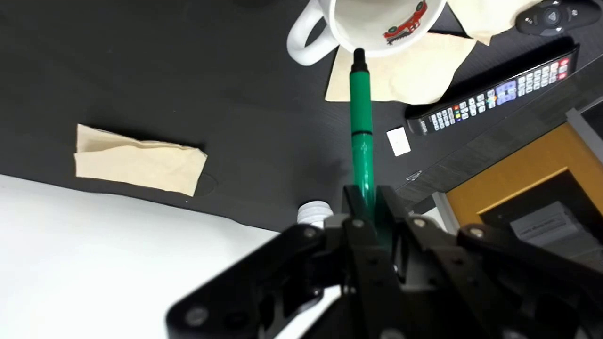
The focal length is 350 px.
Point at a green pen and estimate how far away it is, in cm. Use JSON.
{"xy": [361, 108], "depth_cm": 17.4}
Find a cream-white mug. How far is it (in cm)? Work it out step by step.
Pixel: (379, 26)
Endpoints: (289, 32), (426, 32)
Apparent span = 426 - 289 = 137 px
True span: about 12.2 cm
Depth = focal length * true span / apparent span = 350 * 12.2 / 137 = 31.2 cm
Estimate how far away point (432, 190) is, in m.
2.399
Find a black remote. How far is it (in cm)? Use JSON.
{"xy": [553, 17], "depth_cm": 38.6}
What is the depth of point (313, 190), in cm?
64.8
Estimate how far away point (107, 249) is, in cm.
53.4
